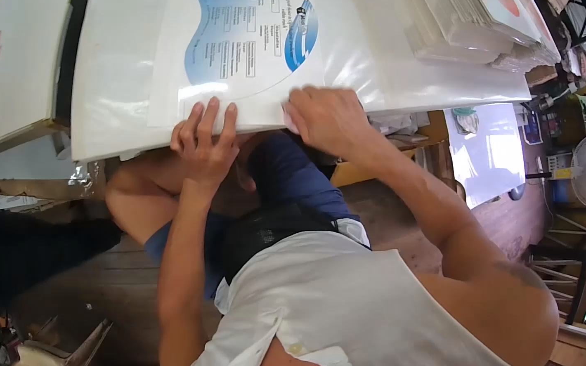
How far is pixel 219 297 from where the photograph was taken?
513 mm

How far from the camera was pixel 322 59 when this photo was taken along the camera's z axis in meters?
0.38

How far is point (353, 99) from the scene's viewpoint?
1.085 feet

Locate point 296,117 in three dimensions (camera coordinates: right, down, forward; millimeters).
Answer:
(6, -90, 343)

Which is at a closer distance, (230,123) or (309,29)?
(230,123)

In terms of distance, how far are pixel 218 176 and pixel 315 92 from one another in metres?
0.20

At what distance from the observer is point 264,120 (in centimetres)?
36.4

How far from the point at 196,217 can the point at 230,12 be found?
0.36 meters

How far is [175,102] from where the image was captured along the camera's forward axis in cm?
33.3

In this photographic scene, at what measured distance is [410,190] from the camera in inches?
13.27

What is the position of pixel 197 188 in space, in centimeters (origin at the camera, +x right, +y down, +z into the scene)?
(-15.8, 1.2, 40.1)

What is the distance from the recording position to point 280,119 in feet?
1.21

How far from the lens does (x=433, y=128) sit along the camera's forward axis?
3.000 ft

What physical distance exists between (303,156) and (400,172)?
30.5 cm

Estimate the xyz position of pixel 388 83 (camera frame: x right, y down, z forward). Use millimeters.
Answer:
(177, -178, 414)

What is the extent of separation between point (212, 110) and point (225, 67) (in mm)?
78

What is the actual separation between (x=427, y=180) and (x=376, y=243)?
0.98m

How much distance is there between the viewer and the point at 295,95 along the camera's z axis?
13.23 inches

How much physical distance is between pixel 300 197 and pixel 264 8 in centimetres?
38.0
